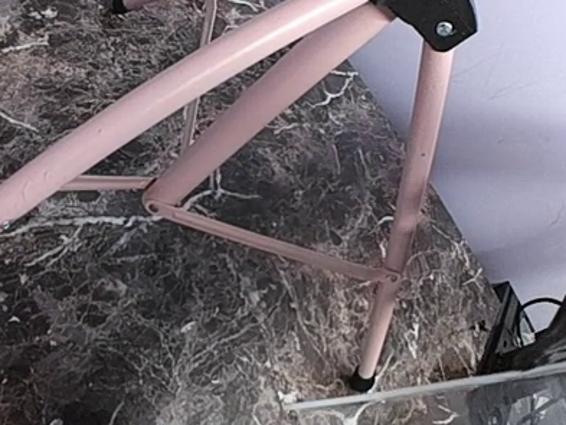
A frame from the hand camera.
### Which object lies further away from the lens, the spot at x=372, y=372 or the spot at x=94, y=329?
The spot at x=372, y=372

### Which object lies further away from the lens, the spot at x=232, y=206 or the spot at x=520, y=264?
The spot at x=520, y=264

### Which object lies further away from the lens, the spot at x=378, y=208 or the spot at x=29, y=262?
The spot at x=378, y=208

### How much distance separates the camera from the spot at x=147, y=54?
Roughly 415 mm

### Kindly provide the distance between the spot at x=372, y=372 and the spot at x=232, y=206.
Roughly 173 mm

